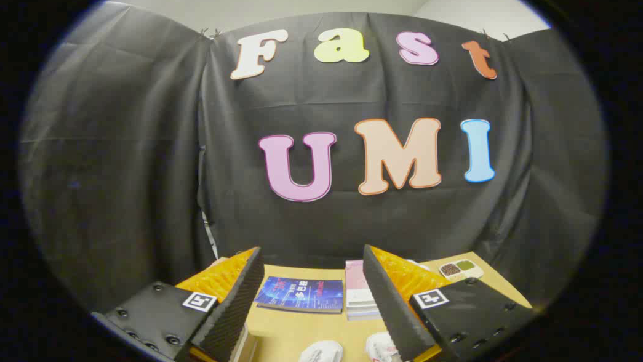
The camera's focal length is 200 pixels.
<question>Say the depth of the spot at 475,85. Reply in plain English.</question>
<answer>Looks like 65.4 centimetres.</answer>
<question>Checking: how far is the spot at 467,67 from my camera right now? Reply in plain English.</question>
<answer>It's roughly 64.4 centimetres from the lens.</answer>
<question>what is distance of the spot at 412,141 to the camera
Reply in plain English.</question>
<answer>Maybe 73.1 centimetres.</answer>
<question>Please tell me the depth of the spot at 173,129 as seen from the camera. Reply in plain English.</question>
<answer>The depth is 66.5 centimetres.</answer>
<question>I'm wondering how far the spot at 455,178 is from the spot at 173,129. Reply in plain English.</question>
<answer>Straight line: 122.4 centimetres.</answer>
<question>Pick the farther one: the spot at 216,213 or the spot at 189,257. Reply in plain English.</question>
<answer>The spot at 216,213 sits farther back.</answer>
